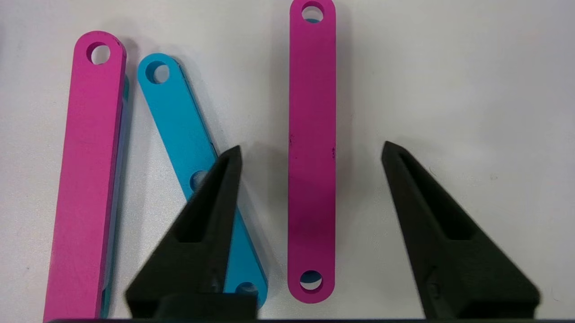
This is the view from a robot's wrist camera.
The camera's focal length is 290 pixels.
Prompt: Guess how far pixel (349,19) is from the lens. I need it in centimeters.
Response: about 13.6 cm

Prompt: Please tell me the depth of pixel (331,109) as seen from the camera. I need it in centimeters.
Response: about 12.3 cm

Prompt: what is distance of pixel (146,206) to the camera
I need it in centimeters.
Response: about 12.9 cm

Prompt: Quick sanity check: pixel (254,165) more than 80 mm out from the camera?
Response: yes

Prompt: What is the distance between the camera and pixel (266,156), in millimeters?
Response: about 132 mm

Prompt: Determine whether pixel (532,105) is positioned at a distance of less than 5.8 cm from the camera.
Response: no

